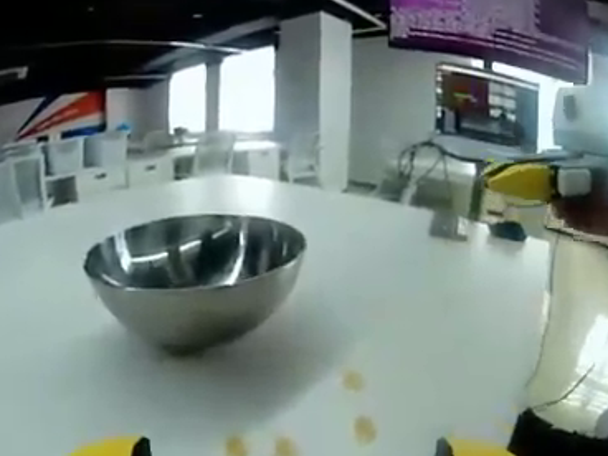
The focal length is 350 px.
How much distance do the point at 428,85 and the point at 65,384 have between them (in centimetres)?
509.9

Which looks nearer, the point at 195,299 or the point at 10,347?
the point at 195,299

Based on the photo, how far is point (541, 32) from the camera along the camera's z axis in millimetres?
698

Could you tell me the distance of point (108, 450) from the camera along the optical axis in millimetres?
77

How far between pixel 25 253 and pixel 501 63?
4.100 feet

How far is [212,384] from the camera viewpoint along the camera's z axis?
247mm

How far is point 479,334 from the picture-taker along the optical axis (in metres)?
0.32

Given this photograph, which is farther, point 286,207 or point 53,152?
point 53,152

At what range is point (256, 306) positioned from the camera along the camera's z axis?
0.25 metres

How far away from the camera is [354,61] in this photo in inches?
196.25

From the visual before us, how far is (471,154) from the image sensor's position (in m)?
0.82

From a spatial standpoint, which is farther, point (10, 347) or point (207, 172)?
point (207, 172)

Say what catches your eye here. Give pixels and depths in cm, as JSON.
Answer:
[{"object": "shiny round stainless steel bowl", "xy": [194, 276], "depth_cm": 33.8}]

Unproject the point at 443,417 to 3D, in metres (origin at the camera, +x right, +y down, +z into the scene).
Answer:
(0.104, 0.135, 0.214)

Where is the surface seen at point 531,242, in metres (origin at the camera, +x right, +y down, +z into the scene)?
(0.505, 0.015, 0.661)

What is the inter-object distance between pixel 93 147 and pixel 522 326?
2567mm

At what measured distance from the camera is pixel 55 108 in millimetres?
5688

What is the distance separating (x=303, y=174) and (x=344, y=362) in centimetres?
329.5
